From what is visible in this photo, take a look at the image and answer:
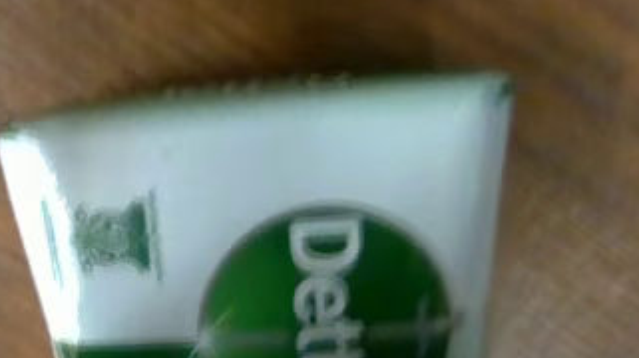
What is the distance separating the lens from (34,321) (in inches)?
3.92

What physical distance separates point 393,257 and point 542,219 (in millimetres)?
41

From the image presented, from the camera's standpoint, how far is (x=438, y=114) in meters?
0.068

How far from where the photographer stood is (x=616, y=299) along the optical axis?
0.348 ft

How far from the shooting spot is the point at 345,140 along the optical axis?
0.067m

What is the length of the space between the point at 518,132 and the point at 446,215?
0.111 ft

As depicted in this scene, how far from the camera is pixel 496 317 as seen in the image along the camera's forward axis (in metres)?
0.105

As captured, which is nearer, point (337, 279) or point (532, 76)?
point (337, 279)

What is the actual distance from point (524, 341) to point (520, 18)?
50mm

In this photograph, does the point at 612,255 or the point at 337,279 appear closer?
the point at 337,279

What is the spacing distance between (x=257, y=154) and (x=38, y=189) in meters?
0.024

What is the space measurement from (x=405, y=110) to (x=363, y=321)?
24 millimetres

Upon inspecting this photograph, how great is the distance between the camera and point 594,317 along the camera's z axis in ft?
0.349

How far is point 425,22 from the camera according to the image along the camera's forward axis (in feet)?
0.308

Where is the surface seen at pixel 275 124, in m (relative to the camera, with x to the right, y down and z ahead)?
(-0.005, -0.005, 0.066)

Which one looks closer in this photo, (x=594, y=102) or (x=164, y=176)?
(x=164, y=176)

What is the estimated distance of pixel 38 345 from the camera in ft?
0.330

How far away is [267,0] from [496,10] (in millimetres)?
32

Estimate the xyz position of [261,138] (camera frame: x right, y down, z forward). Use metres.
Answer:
(-0.006, -0.004, 0.066)

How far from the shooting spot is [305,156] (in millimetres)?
67

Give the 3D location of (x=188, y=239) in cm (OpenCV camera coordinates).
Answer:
(-1.4, 0.6, 6.8)
